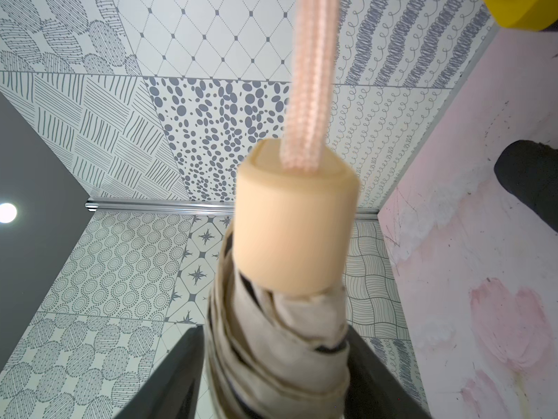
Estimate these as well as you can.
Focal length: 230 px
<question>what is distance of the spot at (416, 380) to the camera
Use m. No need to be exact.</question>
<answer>Approx. 0.56 m.</answer>
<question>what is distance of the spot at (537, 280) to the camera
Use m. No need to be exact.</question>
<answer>Approx. 0.31 m.</answer>
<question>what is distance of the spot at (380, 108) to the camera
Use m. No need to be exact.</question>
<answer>Approx. 0.50 m.</answer>
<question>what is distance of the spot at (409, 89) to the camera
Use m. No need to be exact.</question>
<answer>Approx. 0.47 m.</answer>
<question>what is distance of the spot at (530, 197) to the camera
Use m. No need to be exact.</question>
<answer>Approx. 0.28 m.</answer>
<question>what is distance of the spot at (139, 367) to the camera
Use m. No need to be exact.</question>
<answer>Approx. 0.53 m.</answer>
